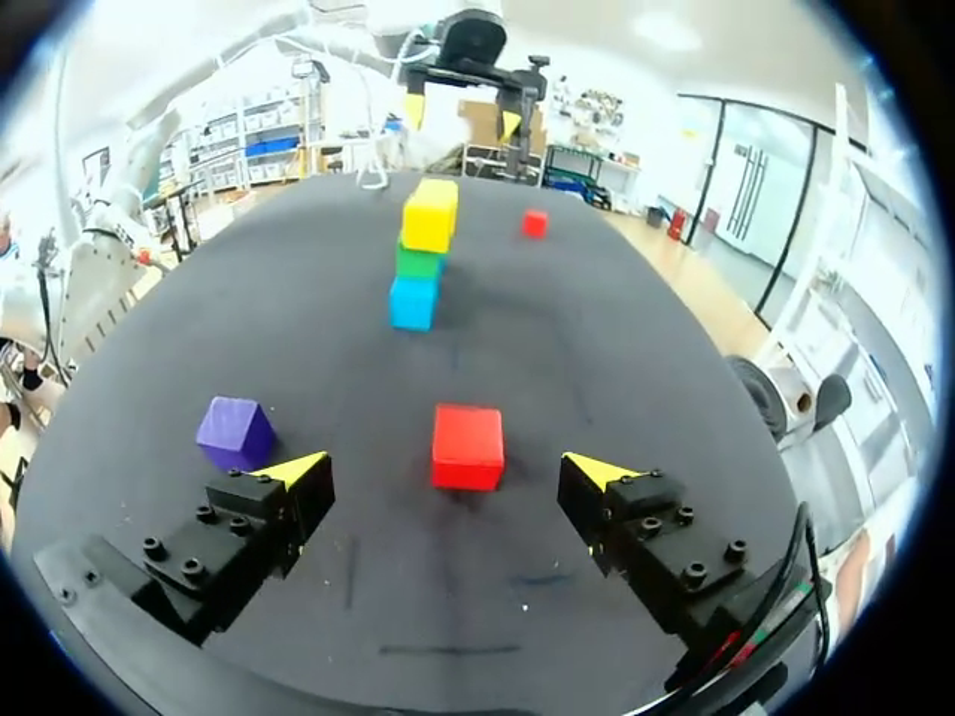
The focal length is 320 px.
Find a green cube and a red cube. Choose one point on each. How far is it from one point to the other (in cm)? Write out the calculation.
Green cube: at (415, 264), depth ≈ 21.8 cm
Red cube: at (469, 433), depth ≈ 13.1 cm
Gap across the image ≈ 10.1 cm
Depth gap = 21.8 - 13.1 = 8.7 cm
Total distance = √(gap across the image² + depth gap²) = √(10.1² + 8.7²) = 13.3 cm
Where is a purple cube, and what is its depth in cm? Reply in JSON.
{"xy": [236, 436], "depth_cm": 11.4}
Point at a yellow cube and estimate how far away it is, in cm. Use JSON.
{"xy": [429, 209], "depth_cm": 18.6}
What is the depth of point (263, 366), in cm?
18.7
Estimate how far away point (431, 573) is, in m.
0.109
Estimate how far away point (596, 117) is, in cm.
321.4
